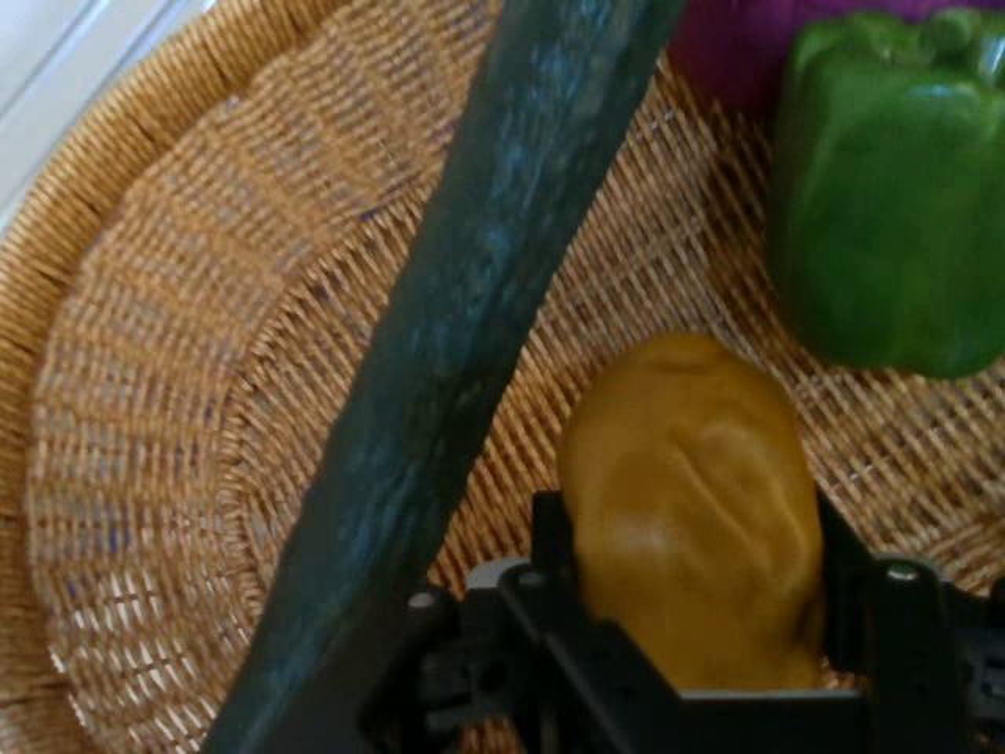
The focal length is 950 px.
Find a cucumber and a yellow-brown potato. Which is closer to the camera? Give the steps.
Cucumber: pixel (562, 77), depth: about 21.2 cm
Yellow-brown potato: pixel (688, 486), depth: about 15.8 cm
Compare the depths: 15.8 < 21.2
Closer: yellow-brown potato
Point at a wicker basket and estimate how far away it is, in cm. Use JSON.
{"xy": [204, 252], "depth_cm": 30.6}
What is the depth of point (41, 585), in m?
0.272
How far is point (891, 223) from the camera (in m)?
0.202
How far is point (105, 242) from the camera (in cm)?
28.2
